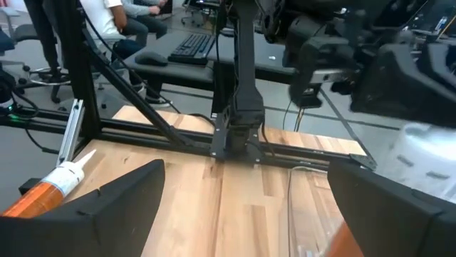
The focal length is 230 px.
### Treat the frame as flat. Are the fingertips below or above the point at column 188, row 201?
The fingertips appear above the point at column 188, row 201 in the frame.

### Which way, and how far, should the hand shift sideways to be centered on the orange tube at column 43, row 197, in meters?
0.312 meters to the left, roughly.

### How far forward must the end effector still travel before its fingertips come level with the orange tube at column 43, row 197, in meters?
About 0.217 meters.

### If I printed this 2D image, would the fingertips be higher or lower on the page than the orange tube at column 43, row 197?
The fingertips are higher in the 2D image.

